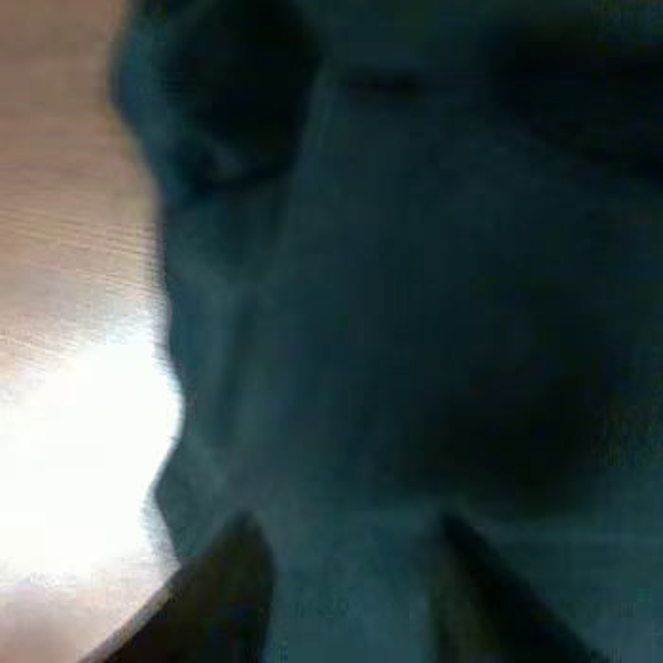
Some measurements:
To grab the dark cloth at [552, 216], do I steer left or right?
Right
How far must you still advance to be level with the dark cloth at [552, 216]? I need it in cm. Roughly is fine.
6 cm
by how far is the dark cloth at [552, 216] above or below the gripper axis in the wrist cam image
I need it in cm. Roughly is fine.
4 cm up
